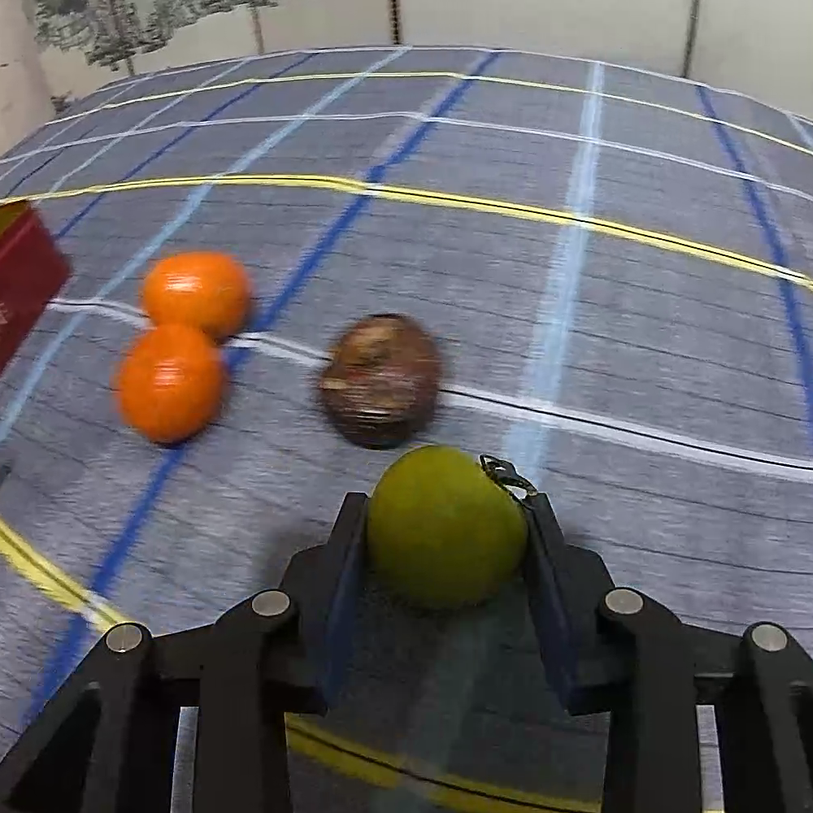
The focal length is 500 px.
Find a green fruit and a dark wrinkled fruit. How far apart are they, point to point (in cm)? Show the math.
Green fruit: pixel (445, 530), depth ≈ 9.3 cm
Dark wrinkled fruit: pixel (376, 387), depth ≈ 13.4 cm
Difference in the image plane ≈ 3.2 cm
Depth difference = 13.4 - 9.3 = 4.1 cm
Distance = √(difference in the image plane² + depth difference²) = √(3.2² + 4.1²) = 5.2 cm
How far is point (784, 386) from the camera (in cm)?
15.1
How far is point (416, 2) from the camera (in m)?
0.67
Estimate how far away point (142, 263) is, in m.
0.21
